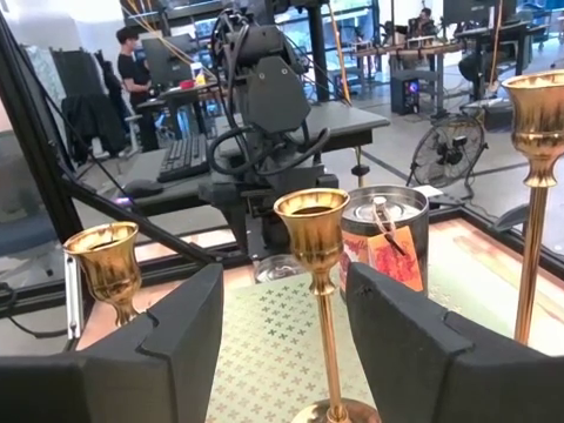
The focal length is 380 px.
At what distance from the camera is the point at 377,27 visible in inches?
196.21

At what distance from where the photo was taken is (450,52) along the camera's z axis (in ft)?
15.209

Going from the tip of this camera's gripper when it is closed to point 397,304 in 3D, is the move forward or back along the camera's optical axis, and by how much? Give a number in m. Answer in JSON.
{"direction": "back", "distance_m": 0.031}

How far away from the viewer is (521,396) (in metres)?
0.049

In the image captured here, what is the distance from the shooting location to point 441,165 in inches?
109.33

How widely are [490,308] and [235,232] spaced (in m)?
0.367

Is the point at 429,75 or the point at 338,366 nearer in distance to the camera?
the point at 338,366

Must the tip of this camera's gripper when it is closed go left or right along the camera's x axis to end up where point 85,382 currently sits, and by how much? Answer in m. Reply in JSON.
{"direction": "left", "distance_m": 0.020}

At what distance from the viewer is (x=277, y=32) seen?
0.464m

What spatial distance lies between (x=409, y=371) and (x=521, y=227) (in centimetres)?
74.0

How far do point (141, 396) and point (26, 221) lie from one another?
313.3 cm

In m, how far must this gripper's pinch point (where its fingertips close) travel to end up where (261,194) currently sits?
0.370

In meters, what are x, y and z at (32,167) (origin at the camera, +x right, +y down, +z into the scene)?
(-0.408, -0.072, 0.588)

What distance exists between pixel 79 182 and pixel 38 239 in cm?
218.0

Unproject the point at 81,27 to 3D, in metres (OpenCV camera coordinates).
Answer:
(-2.427, -2.228, 4.402)

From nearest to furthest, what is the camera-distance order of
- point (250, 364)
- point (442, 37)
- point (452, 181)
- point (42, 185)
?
point (250, 364)
point (42, 185)
point (452, 181)
point (442, 37)

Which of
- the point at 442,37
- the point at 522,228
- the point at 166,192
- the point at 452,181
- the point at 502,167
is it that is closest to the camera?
the point at 522,228

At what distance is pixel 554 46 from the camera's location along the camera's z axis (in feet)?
18.001

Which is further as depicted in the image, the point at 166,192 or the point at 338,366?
the point at 166,192

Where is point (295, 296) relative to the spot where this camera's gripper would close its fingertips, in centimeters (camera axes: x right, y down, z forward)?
(1.9, 12.3, 52.6)

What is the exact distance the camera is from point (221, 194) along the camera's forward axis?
0.457m

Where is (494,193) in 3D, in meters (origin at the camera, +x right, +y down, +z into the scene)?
(1.503, -0.129, 2.822)

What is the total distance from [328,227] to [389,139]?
4.526 meters

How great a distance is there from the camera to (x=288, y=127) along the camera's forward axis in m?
0.398

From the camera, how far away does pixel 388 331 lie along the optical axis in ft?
0.268

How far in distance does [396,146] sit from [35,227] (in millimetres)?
3451

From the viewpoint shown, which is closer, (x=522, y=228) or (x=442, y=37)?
(x=522, y=228)
